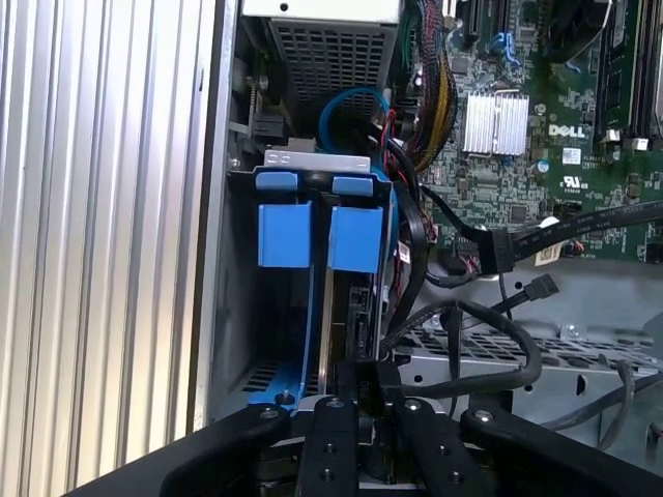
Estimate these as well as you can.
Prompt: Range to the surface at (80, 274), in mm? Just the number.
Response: 329

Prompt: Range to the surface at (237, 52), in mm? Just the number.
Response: 168

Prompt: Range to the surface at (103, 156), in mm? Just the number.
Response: 329

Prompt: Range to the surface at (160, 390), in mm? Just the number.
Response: 330

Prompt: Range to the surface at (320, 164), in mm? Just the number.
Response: 169

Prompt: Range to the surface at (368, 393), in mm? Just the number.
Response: 151

